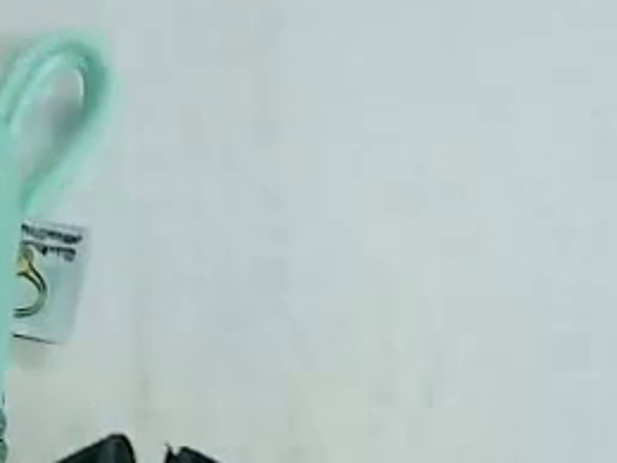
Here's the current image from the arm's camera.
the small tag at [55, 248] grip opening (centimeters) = 1.6
